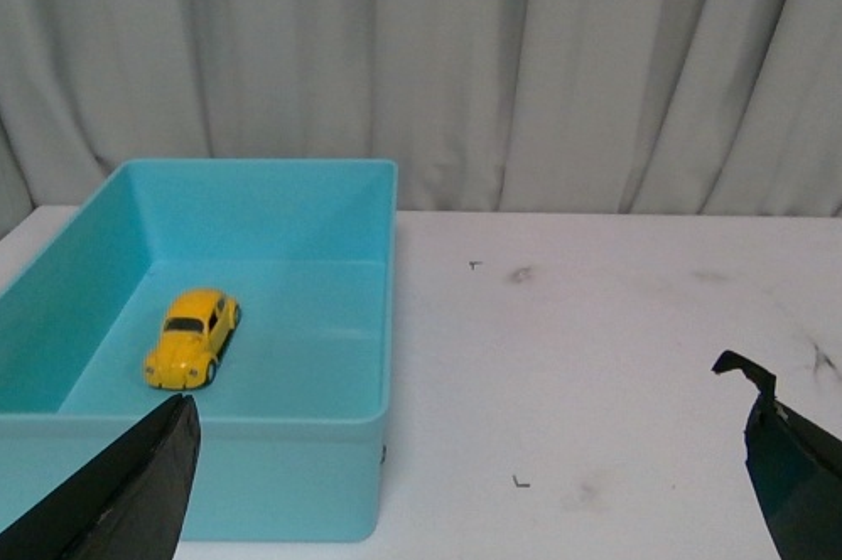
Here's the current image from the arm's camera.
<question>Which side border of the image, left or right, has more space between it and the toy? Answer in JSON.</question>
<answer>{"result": "right"}</answer>
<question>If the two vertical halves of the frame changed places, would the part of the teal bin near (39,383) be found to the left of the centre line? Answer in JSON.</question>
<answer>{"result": "no"}</answer>
